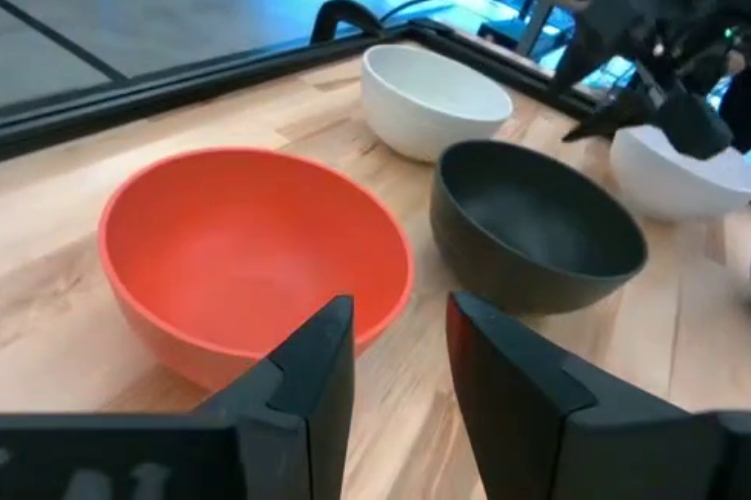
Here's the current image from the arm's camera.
How big is the gap between the gripper tips and the red bowl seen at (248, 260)?
a) 391 mm b) 210 mm c) 113 mm
-> b
